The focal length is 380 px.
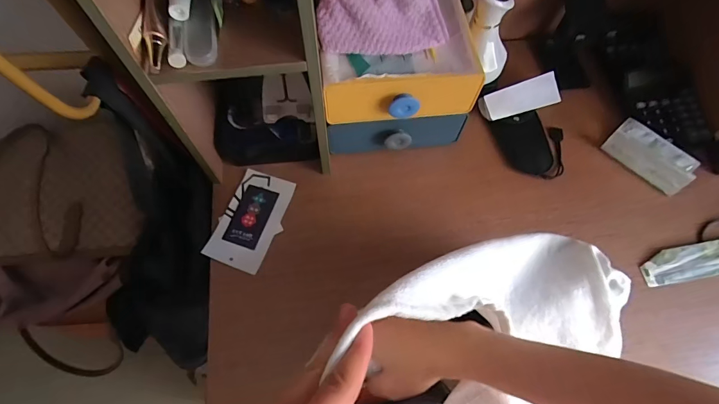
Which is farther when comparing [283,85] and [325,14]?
[283,85]

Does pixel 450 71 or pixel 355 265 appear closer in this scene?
pixel 450 71

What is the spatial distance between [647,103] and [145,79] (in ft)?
2.267

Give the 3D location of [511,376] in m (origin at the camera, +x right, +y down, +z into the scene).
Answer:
(0.109, 0.125, 0.274)

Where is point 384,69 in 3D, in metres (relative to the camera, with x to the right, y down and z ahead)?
(0.030, -0.162, 0.468)

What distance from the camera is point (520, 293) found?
0.367 m

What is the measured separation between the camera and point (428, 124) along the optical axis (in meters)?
0.538

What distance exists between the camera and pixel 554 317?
1.166 ft

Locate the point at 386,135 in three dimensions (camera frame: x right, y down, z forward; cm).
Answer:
(3.8, -9.4, 54.4)

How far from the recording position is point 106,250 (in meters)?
0.602

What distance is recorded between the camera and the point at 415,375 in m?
0.312

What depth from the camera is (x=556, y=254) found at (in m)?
0.400

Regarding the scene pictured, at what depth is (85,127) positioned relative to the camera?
0.621 meters

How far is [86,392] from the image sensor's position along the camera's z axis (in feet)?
3.684

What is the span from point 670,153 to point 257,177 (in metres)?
0.614

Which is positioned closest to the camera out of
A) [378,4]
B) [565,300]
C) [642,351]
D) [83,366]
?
[565,300]

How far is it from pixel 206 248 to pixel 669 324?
24.22 inches

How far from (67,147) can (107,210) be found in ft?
0.402

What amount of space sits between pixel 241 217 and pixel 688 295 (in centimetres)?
60.7

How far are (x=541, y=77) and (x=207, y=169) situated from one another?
1.711 feet

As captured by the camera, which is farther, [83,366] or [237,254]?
[83,366]

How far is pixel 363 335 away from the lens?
0.681 ft

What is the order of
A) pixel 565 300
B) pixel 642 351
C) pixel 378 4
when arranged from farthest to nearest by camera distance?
pixel 642 351 > pixel 378 4 > pixel 565 300
